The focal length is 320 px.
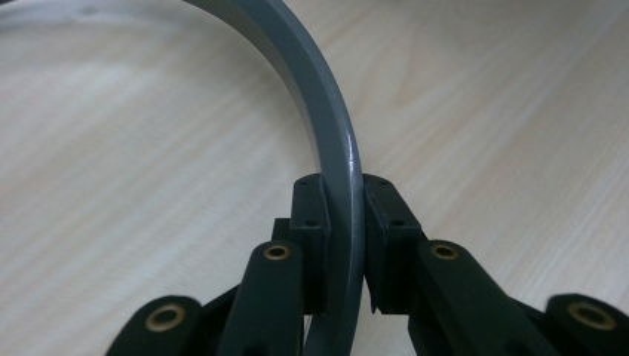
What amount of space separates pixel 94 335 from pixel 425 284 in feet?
0.424

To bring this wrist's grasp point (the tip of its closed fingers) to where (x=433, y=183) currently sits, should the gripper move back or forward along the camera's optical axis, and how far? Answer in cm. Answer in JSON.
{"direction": "forward", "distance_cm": 4.2}

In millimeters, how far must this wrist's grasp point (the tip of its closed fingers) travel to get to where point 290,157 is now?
48

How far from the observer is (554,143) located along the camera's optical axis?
0.550 ft

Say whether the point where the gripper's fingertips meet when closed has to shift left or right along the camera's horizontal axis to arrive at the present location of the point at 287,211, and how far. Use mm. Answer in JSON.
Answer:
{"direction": "left", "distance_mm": 22}

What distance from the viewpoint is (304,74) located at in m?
0.099

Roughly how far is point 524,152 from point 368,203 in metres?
0.123

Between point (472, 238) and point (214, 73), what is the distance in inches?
5.85

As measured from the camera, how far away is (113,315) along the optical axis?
0.127 meters

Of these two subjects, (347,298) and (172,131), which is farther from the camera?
(172,131)

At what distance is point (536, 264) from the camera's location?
0.484 ft

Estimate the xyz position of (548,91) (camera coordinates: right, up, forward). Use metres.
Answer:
(0.130, 0.048, 0.177)

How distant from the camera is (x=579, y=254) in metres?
0.151

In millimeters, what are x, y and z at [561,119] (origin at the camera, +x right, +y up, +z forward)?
(134, 32, 172)

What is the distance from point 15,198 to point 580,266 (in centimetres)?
25.5

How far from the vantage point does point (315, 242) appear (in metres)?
0.074

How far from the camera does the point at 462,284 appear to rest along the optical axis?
0.060m

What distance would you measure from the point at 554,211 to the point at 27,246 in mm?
237

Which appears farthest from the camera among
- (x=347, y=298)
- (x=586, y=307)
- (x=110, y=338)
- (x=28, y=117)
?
(x=28, y=117)

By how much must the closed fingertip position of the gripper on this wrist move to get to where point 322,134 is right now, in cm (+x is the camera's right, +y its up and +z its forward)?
(-0.7, 2.1, -1.7)

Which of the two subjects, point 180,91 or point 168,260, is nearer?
point 168,260

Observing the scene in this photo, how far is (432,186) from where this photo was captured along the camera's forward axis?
0.507 feet

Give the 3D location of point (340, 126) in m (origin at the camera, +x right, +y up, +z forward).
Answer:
(0.008, 0.015, 0.094)

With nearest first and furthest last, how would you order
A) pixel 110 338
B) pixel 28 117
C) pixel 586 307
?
pixel 586 307 < pixel 110 338 < pixel 28 117

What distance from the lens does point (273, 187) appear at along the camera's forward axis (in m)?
0.148

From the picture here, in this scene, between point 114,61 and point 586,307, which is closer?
point 586,307
